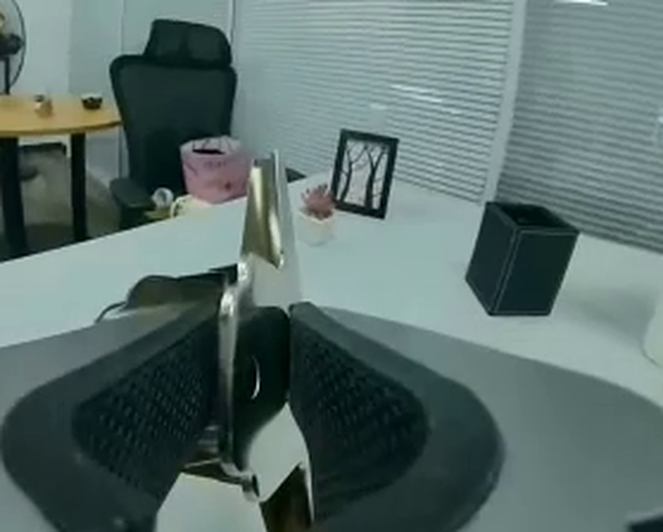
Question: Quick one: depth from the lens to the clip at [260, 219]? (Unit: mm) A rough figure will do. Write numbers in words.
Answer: one hundred twenty-nine millimetres

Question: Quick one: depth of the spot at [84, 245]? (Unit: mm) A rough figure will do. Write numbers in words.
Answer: four hundred twenty-four millimetres

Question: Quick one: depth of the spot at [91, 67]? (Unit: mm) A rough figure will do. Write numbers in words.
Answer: one thousand nine hundred sixty-two millimetres

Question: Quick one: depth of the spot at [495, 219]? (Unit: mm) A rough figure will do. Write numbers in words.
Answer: four hundred forty-nine millimetres

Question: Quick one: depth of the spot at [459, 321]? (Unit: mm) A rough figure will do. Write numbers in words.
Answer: four hundred forty-one millimetres

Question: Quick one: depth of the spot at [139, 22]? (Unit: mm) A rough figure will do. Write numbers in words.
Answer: one thousand five hundred eighteen millimetres

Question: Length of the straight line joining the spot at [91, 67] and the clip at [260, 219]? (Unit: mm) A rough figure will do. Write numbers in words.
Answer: two thousand eight hundred fifty-five millimetres

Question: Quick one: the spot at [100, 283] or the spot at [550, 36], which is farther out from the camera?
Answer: the spot at [550, 36]

